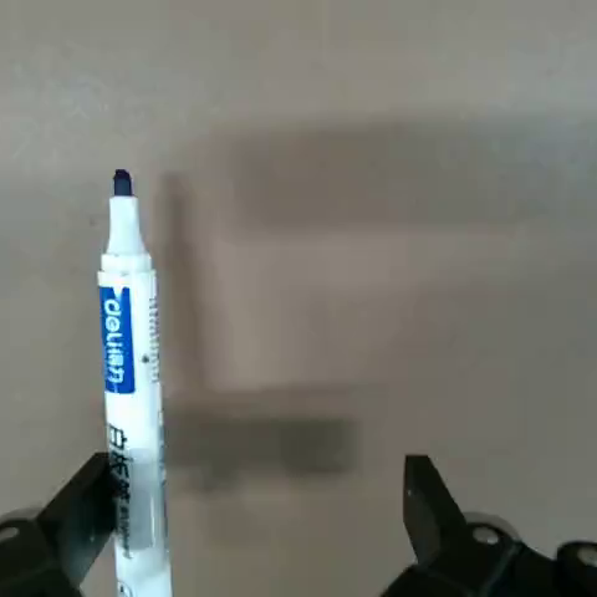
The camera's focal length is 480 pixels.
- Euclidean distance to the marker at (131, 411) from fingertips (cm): 5.3
